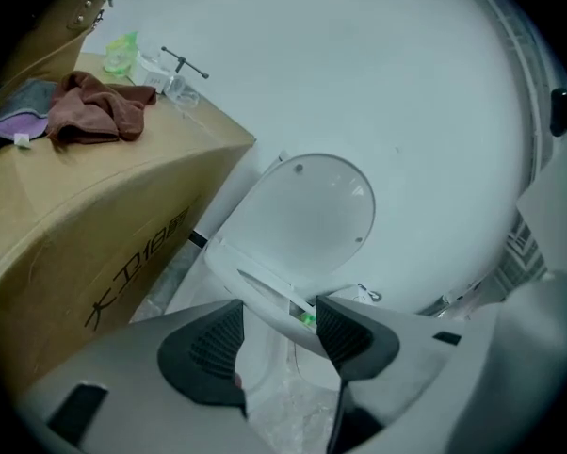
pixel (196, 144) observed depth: 18.5 centimeters
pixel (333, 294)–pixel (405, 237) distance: 57.7 centimeters
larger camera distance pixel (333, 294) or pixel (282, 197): pixel (333, 294)
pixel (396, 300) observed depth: 108.2 centimeters
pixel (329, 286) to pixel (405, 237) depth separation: 24.3 centimeters
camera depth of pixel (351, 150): 46.1 centimeters
